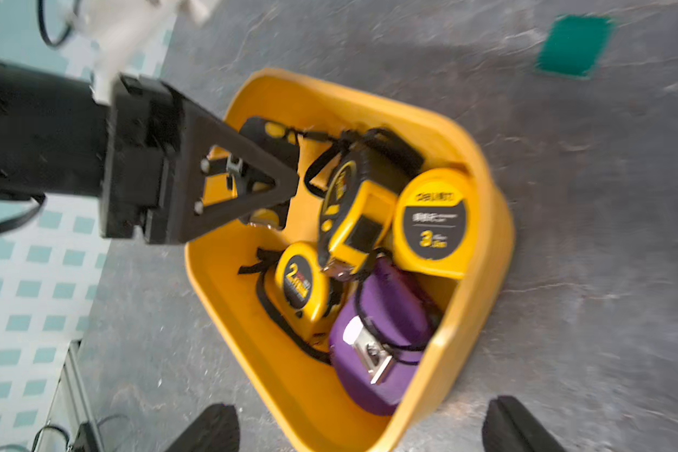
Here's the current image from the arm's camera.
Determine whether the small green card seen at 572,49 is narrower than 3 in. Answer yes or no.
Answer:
Yes
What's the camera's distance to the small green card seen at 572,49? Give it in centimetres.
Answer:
~19 cm
